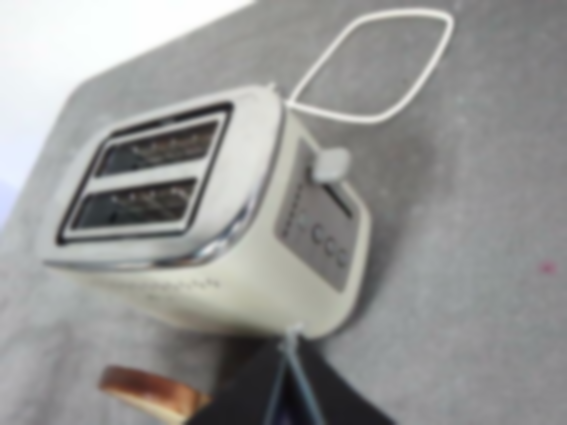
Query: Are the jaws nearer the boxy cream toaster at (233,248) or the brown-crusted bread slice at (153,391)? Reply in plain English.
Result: Looks like the boxy cream toaster.
